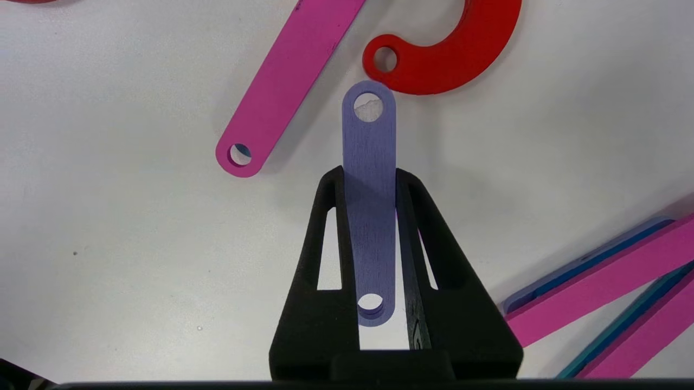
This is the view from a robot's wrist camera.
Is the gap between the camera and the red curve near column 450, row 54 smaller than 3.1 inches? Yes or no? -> No.
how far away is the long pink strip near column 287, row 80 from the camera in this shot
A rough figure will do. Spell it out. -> Five inches.
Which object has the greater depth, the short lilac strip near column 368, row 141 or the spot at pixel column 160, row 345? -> The spot at pixel column 160, row 345.
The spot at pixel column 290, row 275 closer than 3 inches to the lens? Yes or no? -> No.
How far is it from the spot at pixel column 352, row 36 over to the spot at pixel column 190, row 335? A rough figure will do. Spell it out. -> Seven inches.
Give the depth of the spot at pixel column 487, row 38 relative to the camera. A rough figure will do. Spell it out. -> Five inches.
